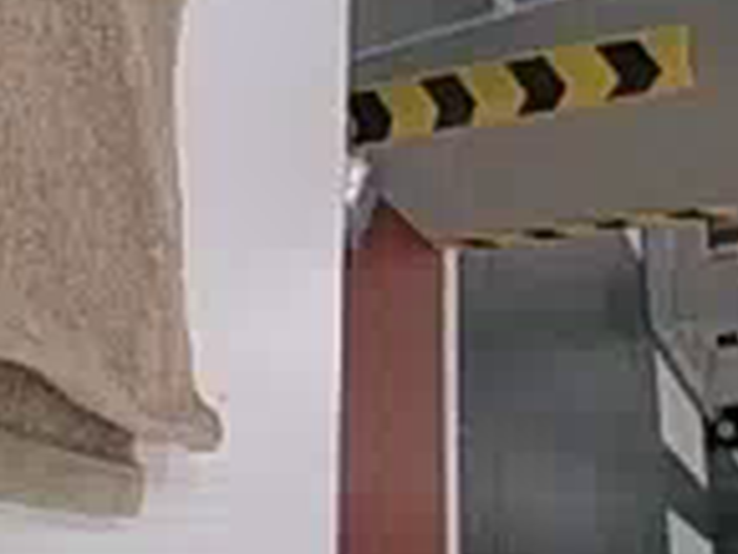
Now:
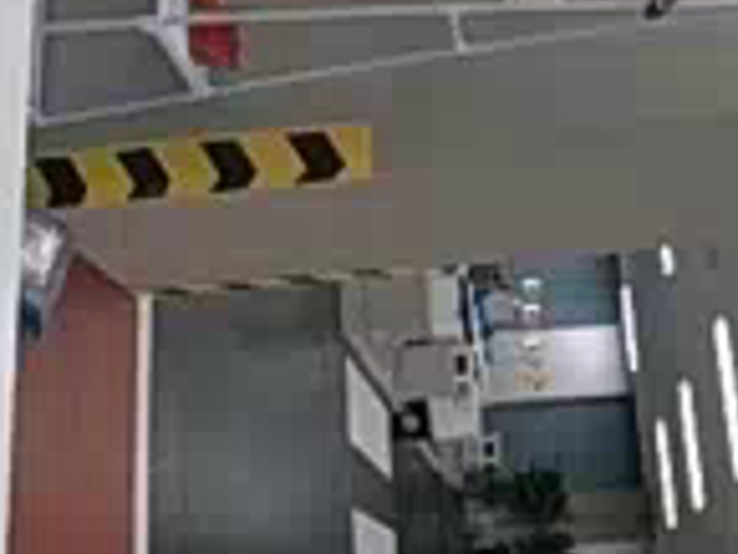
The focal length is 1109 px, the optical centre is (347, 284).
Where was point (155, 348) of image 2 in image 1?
[460, 316]
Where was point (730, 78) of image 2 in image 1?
out of view
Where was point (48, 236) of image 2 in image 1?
[357, 167]
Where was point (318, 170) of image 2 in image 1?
[632, 82]
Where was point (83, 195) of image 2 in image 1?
[389, 129]
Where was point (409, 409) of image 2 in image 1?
[724, 414]
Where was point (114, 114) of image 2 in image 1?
[419, 41]
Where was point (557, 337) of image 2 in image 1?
out of view
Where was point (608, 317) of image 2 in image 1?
out of view
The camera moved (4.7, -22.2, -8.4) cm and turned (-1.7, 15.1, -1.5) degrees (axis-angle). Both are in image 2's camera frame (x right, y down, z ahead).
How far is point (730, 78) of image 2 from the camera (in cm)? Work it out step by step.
Match in image 1: out of view, so can't triangulate
Depth ≈ 218.4 cm
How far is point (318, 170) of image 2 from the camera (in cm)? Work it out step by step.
Match in image 1: (632, 82)
Lens distortion: small
With the camera's turn undone = (632, 82) rotated by (1.7, -15.1, 1.5) degrees = (340, 58)
Disparity in y = 58 - 170 = -112 px
Pixels from centre = 58 - 284 = -226 px
Depth = (focal length × move down - pixels from centre × move ahead) / disparity = (1109 × (-22.2) - (-226) × (-8.4)) / (-112) = (-24619.8 - 1898.4) / (-112) = -26518.2 / (-112) = 236.8 cm
